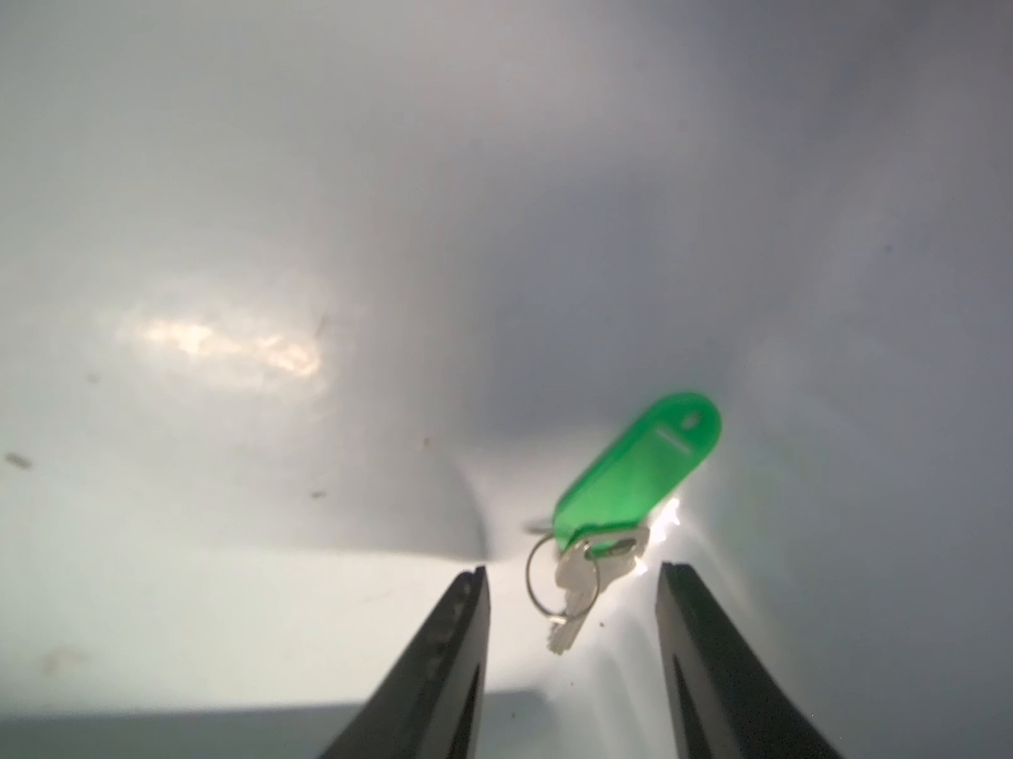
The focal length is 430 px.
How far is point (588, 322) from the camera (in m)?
0.079
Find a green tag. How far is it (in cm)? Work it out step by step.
Position in the image: (669, 441)
Endpoints: (560, 549), (709, 400)
Size in the image = √((709 - 560)² + (549 - 400)²) = 211 px
Physical size ≈ 5.0 cm
Distance = focal length × physical size / size in the image = 430 × 5.0 / 211 = 10.2 cm
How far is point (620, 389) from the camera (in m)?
0.089
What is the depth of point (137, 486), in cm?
6.8
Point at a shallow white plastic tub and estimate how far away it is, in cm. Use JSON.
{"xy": [352, 246], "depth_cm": 6.0}
